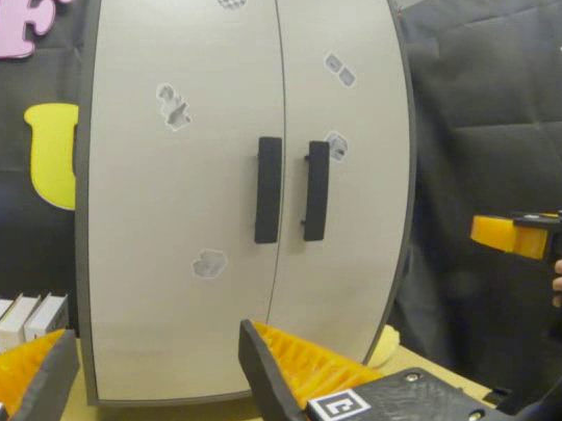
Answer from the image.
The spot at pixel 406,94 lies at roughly 55.0 cm from the camera.
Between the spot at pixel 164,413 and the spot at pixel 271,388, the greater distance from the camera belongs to the spot at pixel 164,413.
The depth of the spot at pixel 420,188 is 106.7 cm.
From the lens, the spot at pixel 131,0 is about 31.9 cm away.
